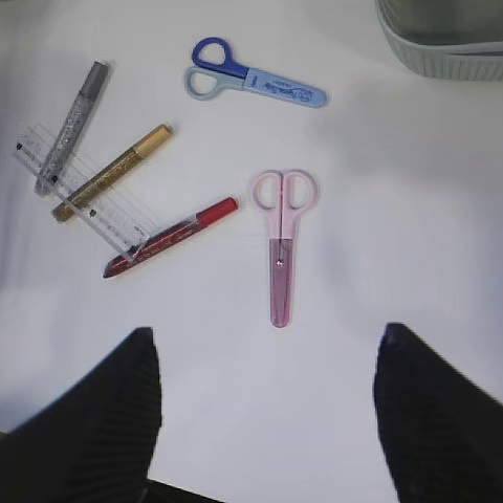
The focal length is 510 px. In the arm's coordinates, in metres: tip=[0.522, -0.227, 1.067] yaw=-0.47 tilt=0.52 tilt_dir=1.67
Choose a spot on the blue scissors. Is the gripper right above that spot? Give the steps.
Blue scissors: at (233, 75)
Spot straight below the gripper: (367, 267)
Gap right in the picture: about -0.110 m
Gap up in the picture: about 0.157 m
Picture right, in the arm's axes = (cos(yaw), sin(yaw)) = (cos(-0.47), sin(-0.47)) = (0.892, -0.453)
Picture up, in the arm's axes = (-sin(yaw), cos(yaw)) = (0.453, 0.892)
Move = gap right * picture right + gap up * picture up = -0.110 * (0.892, -0.453) + 0.157 * (0.453, 0.892) = (-0.027, 0.190) m
Goal = tip + move = (0.522, -0.227) + (-0.027, 0.190) = (0.495, -0.037) m
Length of the move = sqrt((-0.027)^2 + 0.190^2) = 0.192 m
Lined up (within 0.02 m)? 0.192 >= 0.02, so no
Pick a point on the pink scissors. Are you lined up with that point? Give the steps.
Pink scissors: at (282, 214)
Spot straight below the gripper: (367, 267)
Gap right in the picture: about -0.066 m
Gap up in the picture: about 0.042 m
Picture right, in the arm's axes = (cos(yaw), sin(yaw)) = (cos(-0.47), sin(-0.47)) = (0.892, -0.453)
Picture up, in the arm's axes = (-sin(yaw), cos(yaw)) = (0.453, 0.892)
Move = gap right * picture right + gap up * picture up = -0.066 * (0.892, -0.453) + 0.042 * (0.453, 0.892) = (-0.040, 0.067) m
Goal = tip + move = (0.522, -0.227) + (-0.040, 0.067) = (0.482, -0.160) m
Length of the move = sqrt((-0.040)^2 + 0.067^2) = 0.078 m
Lined up (within 0.02 m)? 0.078 >= 0.02, so no
